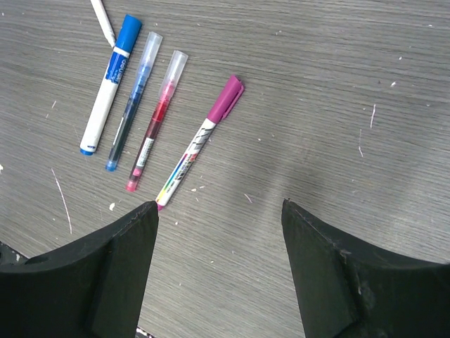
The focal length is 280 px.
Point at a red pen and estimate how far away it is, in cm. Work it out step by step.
Location: (178, 60)
Edges: (127, 189), (182, 52)
Apparent size = √((182 - 127)² + (189 - 52)²) = 148 px
Real size ≈ 13.9 cm
Distance = focal length × real size / apparent size = 280 × 13.9 / 148 = 26.3 cm
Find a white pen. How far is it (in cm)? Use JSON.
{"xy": [102, 17], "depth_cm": 27.1}
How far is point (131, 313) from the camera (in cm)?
10.8
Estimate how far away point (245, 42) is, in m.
0.228
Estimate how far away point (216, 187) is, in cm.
24.8
